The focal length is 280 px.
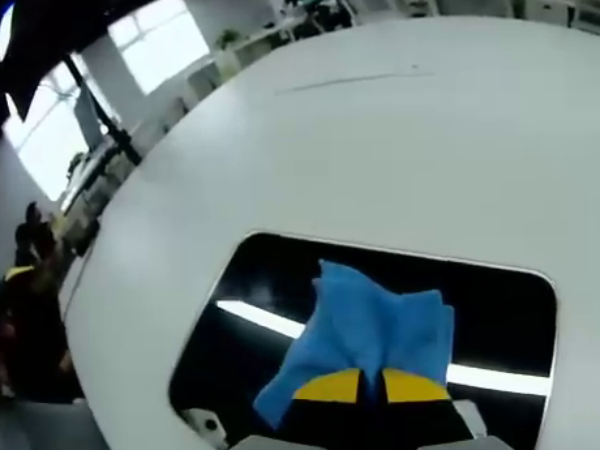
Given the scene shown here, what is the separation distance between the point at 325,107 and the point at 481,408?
0.369m

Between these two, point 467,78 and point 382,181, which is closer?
point 382,181

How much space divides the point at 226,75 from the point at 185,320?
4.079 metres

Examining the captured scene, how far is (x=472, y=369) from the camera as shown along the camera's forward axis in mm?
96

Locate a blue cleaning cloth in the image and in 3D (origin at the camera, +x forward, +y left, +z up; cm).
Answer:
(369,328), at (10.9, -2.9, -4.4)

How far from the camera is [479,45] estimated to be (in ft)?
1.177

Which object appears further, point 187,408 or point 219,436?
point 187,408

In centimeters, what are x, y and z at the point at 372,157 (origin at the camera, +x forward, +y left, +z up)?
(23.6, -6.3, 6.2)

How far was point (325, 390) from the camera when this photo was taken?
0.085m

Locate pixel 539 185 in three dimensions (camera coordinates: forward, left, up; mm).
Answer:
(141, -168, 34)

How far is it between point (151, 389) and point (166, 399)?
25mm

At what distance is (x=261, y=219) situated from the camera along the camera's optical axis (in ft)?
0.808

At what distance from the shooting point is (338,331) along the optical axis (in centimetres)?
11.4

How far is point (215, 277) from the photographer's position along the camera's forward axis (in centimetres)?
22.7

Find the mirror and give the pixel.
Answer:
[500, 321]

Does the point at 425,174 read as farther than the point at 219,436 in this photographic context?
Yes

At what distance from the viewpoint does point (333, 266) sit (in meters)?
0.139

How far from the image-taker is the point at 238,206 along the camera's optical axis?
0.279 metres

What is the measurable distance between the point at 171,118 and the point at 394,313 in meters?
5.163
